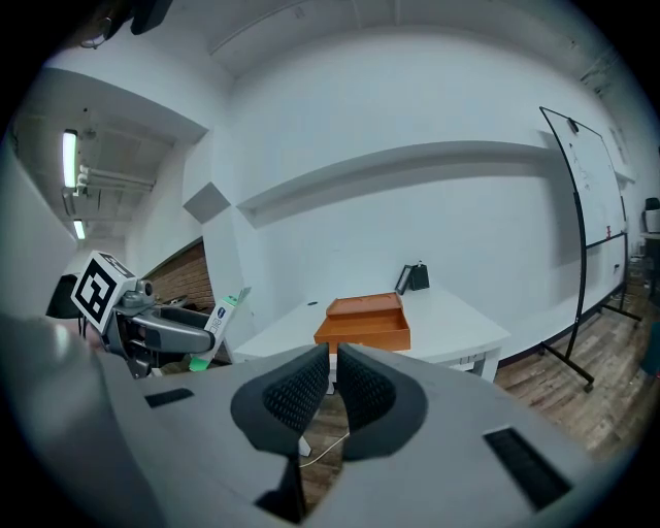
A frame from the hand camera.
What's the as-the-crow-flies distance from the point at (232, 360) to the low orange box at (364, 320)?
about 165.7 cm

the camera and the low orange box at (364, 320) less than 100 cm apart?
yep

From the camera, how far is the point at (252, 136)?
about 89.0 cm

